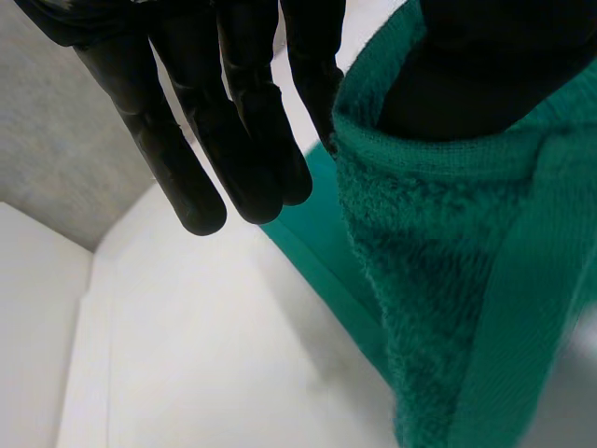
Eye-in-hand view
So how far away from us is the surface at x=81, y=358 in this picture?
16.3 in
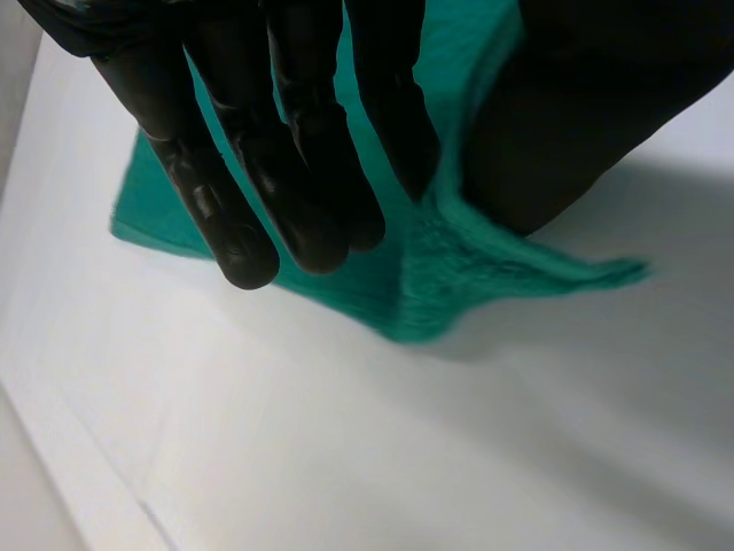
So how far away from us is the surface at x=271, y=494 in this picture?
9.3 in
